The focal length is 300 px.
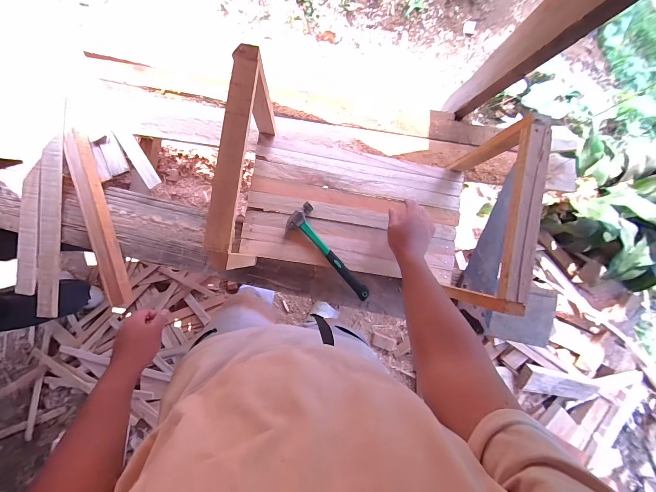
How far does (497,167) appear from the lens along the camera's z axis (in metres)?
0.80

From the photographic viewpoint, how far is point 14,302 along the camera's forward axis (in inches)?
36.39

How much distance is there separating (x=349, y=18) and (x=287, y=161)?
73.08 inches

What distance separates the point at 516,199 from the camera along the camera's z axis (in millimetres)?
495

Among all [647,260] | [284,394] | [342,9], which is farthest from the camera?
[342,9]

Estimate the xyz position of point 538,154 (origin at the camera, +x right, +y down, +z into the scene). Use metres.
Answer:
(0.345, -0.150, 0.486)

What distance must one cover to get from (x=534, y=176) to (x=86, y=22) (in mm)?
2297

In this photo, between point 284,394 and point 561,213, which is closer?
point 284,394

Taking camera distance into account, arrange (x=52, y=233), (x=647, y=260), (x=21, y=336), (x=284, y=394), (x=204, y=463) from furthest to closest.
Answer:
(x=21, y=336) → (x=647, y=260) → (x=52, y=233) → (x=284, y=394) → (x=204, y=463)

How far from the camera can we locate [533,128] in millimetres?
490

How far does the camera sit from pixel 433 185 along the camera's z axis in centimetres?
74.3

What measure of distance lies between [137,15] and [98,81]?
59.32 inches

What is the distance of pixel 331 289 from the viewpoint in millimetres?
735

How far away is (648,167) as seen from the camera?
1163 mm

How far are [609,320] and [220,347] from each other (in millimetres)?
1648

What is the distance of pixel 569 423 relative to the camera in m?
1.38

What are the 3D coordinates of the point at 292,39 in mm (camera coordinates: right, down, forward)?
(-236, -1383, 1988)

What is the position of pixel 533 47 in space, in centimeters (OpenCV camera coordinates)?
(37.0, -35.6, 53.3)

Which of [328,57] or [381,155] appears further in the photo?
[328,57]

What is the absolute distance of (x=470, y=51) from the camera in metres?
2.17

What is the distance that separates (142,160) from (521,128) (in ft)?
2.57

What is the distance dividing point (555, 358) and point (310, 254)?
140.6 cm

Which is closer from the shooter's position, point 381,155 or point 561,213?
point 381,155
